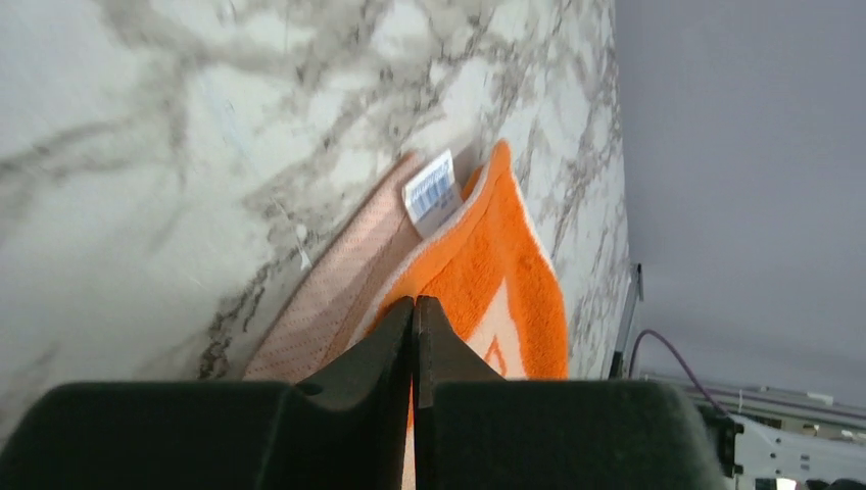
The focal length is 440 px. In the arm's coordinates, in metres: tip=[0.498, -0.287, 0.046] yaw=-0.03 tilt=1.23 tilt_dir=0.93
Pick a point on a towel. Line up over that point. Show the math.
Towel: pixel (479, 265)
Going straight down, the gripper lands at: (364, 301)
Offset right in the image ≈ 0.055 m
Offset up in the image ≈ 0.013 m
Image right, in the arm's axes = (cos(yaw), sin(yaw)) = (cos(-0.03), sin(-0.03)) = (1.000, -0.030)
Image up, in the arm's axes = (-sin(yaw), cos(yaw)) = (0.030, 1.000)
Move = offset right · image right + offset up · image up = 0.055 · (1.000, -0.030) + 0.013 · (0.030, 1.000) = (0.055, 0.011) m
Target = tip + move = (0.498, -0.287) + (0.055, 0.011) = (0.553, -0.276) m
Length of the move = √(0.055² + 0.011²) = 0.056 m
Lined up already (within 0.02 m)? 0.056 ≥ 0.02, so no
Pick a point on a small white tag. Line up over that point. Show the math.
Small white tag: pixel (431, 191)
Going straight down, the gripper lands at: (364, 301)
Offset right in the image ≈ 0.042 m
Offset up in the image ≈ 0.045 m
Image right, in the arm's axes = (cos(yaw), sin(yaw)) = (cos(-0.03), sin(-0.03)) = (1.000, -0.030)
Image up, in the arm's axes = (-sin(yaw), cos(yaw)) = (0.030, 1.000)
Move = offset right · image right + offset up · image up = 0.042 · (1.000, -0.030) + 0.045 · (0.030, 1.000) = (0.043, 0.044) m
Target = tip + move = (0.498, -0.287) + (0.043, 0.044) = (0.541, -0.243) m
Length of the move = √(0.043² + 0.044²) = 0.062 m
Lined up already (within 0.02 m)? 0.062 ≥ 0.02, so no
